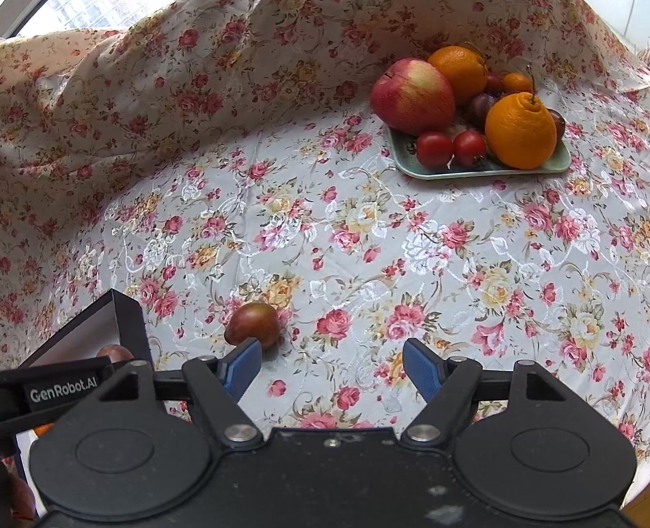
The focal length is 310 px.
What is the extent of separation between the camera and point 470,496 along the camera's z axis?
1.44 inches

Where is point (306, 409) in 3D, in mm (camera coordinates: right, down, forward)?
(-13, 100, 199)

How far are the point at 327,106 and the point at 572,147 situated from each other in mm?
275

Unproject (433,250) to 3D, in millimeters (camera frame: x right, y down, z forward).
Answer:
(82, -11, 226)

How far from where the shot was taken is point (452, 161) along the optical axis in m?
0.249

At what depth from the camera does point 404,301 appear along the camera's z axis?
0.706ft

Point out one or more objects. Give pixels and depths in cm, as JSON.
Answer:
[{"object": "pale green tray", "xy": [484, 171], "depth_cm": 23.2}]

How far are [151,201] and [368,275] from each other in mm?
271

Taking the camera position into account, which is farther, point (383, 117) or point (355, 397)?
point (383, 117)

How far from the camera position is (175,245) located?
0.937 feet

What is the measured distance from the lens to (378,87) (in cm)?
23.9

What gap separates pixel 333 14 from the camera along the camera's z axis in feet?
0.760

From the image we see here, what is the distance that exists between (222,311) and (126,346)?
0.090 meters

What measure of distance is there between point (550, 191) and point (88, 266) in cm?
51.6

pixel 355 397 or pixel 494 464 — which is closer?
pixel 494 464

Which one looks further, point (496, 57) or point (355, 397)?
point (496, 57)

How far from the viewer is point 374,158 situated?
274 millimetres

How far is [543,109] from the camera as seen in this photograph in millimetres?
183
